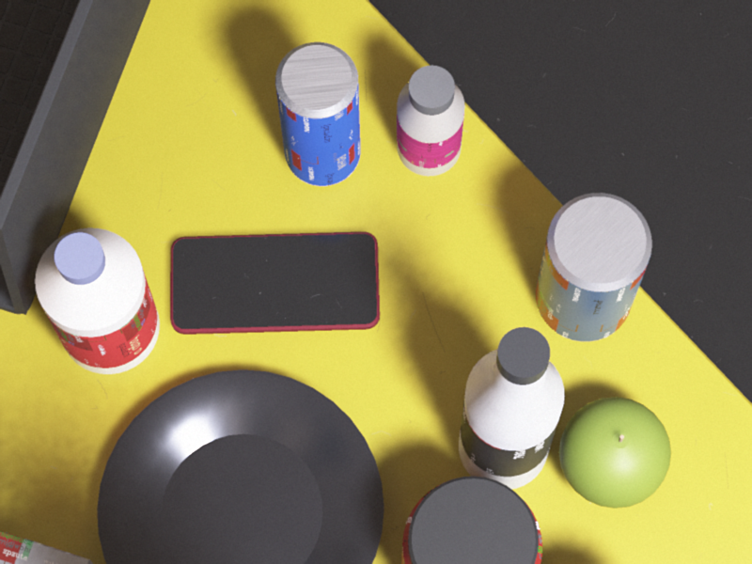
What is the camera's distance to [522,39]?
2424mm

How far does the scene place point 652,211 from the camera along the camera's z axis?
2.36 m

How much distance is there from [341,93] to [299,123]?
0.04m

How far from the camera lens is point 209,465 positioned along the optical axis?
1.43 meters

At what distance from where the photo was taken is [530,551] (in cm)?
131.0

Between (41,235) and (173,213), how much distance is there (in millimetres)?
110

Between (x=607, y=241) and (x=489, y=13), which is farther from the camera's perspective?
(x=489, y=13)

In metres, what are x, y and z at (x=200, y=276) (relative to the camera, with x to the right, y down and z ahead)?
(-0.120, -0.004, 1.464)

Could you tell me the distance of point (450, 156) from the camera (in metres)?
1.47

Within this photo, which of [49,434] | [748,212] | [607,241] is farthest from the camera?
[748,212]

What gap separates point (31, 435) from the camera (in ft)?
4.72

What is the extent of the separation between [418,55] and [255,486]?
1.086 ft

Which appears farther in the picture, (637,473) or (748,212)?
(748,212)

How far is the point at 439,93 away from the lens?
4.586 feet

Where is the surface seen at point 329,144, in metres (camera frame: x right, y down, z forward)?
(-0.031, -0.091, 1.414)

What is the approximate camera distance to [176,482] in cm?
142.5

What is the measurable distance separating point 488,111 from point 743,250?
321mm
